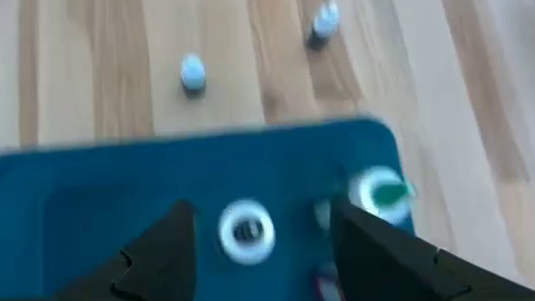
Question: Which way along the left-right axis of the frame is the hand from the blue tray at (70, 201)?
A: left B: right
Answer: B

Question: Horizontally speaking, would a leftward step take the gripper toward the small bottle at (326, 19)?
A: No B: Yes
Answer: A

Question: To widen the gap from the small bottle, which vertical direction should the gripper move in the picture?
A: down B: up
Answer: A

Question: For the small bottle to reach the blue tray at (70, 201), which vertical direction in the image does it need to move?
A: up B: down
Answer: B

